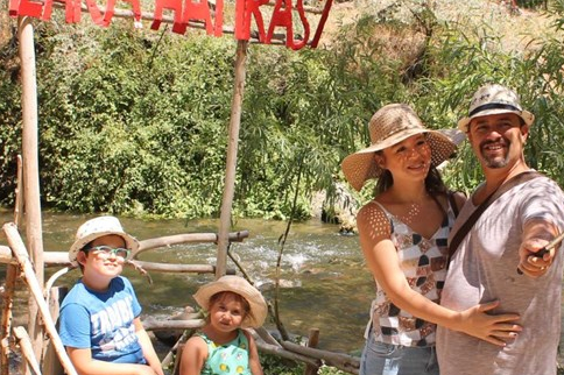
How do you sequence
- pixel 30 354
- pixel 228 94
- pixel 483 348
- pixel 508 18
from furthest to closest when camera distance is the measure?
pixel 508 18 > pixel 228 94 > pixel 30 354 > pixel 483 348

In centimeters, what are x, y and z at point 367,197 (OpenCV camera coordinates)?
(100, 12, 1039)

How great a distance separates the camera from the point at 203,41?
57.3 feet

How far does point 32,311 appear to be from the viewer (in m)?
4.16

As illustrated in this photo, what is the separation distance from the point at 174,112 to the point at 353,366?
38.0 ft

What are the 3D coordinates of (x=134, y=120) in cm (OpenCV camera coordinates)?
(-251, -114, 1591)

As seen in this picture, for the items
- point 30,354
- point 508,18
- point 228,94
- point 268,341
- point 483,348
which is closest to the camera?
point 483,348

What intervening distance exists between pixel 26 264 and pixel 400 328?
1.48m

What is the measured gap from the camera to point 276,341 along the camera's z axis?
570cm

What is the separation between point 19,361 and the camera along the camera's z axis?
8.00 meters

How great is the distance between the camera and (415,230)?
3130 mm

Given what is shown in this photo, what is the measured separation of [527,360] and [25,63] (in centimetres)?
242

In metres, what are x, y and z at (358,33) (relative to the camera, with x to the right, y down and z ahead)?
(0.57, -1.15, 6.73)

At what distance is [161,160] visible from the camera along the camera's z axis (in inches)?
604

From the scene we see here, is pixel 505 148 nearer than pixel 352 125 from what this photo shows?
Yes

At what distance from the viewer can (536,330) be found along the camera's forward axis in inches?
109

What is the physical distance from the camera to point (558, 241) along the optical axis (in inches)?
101

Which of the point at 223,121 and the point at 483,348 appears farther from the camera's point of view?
the point at 223,121

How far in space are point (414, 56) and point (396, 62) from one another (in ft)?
38.0

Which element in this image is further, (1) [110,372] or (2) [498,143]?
(1) [110,372]

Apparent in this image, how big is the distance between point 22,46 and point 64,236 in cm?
962

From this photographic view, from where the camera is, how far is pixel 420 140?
3.14 m

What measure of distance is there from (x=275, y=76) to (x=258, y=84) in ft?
7.76
